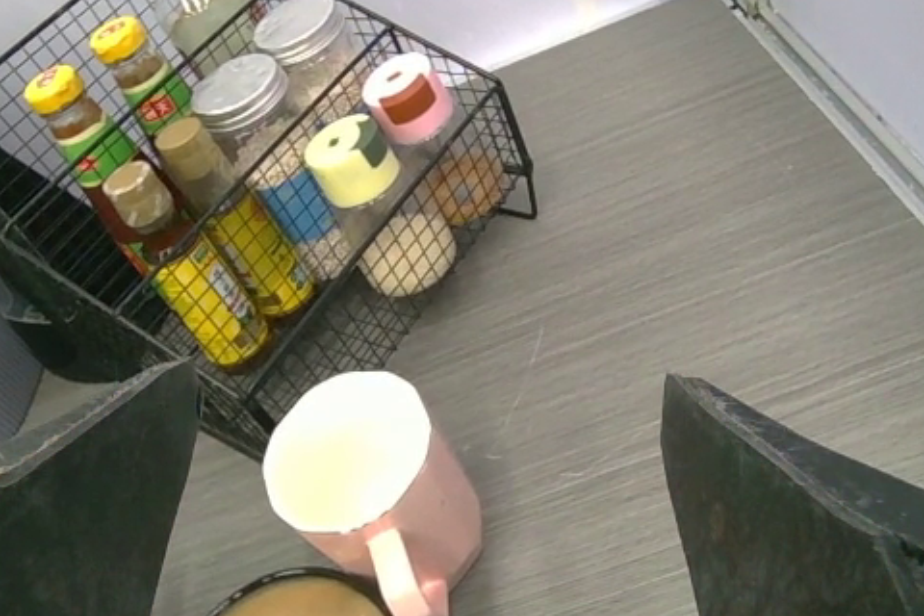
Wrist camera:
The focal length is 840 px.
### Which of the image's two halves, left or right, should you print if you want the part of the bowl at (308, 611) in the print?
Left

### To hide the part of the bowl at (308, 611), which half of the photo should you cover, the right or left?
Left

